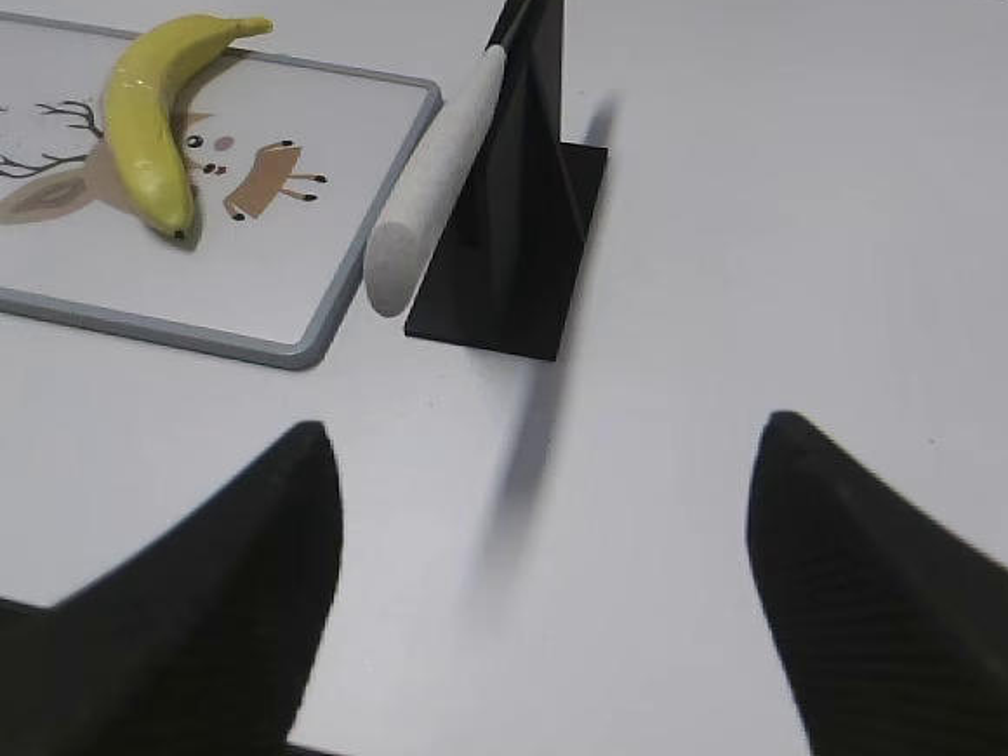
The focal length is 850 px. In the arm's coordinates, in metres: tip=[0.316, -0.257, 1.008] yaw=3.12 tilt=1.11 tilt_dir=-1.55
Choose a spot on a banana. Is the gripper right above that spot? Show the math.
Banana: at (153, 120)
Where the gripper would land: below the image
Offset right in the image: about -0.223 m
Offset up in the image: about 0.320 m
Image right, in the arm's axes = (cos(yaw), sin(yaw)) = (cos(3.12), sin(3.12)) = (-1.000, 0.022)
Image up, in the arm's axes = (-sin(yaw), cos(yaw)) = (-0.022, -1.000)
Move = offset right * image right + offset up * image up = -0.223 * (-1.000, 0.022) + 0.320 * (-0.022, -1.000) = (0.216, -0.325) m
Target = tip + move = (0.316, -0.257) + (0.216, -0.325) = (0.532, -0.582) m
Distance to move = sqrt(0.216^2 + (-0.325)^2) = 0.390 m
Lined up (within 0.02 m)? 0.390 >= 0.02, so no
